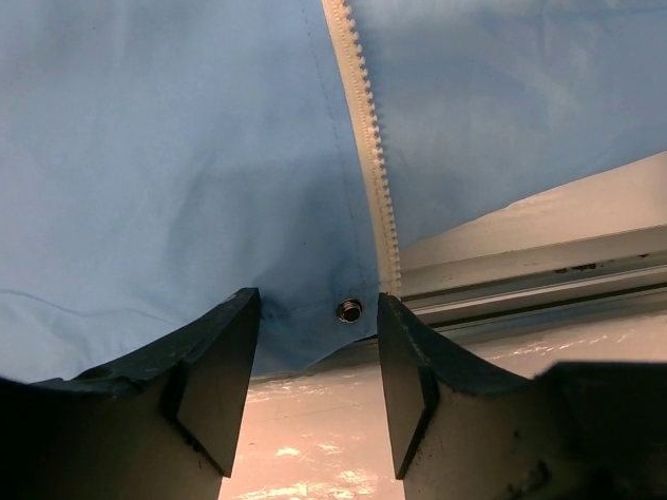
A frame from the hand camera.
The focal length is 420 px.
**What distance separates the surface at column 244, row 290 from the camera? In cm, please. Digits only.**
14.3

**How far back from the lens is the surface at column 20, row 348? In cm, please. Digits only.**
16.3

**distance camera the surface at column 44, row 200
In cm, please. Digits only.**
14.2

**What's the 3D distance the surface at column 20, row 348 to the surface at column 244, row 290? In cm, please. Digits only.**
10.0

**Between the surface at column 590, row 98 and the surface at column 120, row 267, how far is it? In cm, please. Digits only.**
17.8

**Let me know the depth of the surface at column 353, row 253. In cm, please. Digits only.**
15.1

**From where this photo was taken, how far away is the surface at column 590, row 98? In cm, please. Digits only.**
14.4

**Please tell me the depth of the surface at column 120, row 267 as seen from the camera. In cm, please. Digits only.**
15.1

